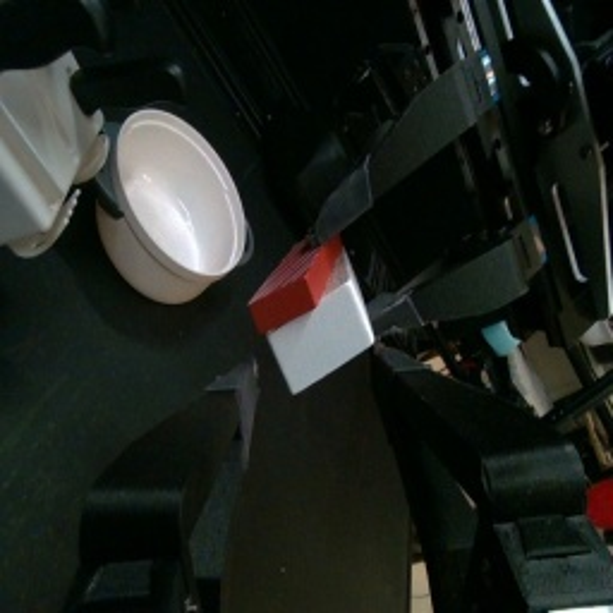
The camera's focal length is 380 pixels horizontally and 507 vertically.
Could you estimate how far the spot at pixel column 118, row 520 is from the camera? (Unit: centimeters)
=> Around 6.9 centimeters
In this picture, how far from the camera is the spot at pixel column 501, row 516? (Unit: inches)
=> Around 2.8 inches
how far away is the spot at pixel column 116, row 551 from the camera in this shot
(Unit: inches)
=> Around 2.7 inches
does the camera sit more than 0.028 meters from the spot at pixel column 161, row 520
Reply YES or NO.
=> YES
